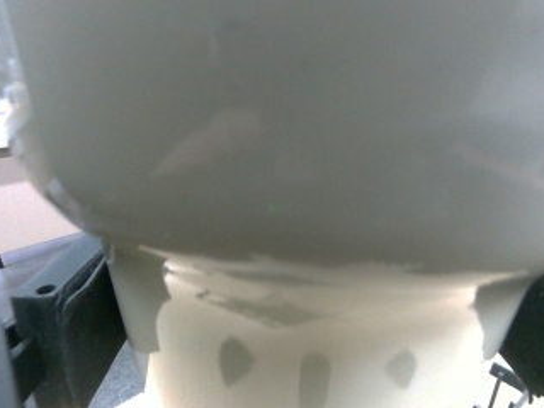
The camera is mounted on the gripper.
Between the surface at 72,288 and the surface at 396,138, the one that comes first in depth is the surface at 396,138.
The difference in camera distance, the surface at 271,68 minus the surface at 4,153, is -107.2 centimeters.
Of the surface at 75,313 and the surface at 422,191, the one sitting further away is the surface at 75,313.
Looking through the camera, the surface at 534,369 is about 7.2 centimeters away.
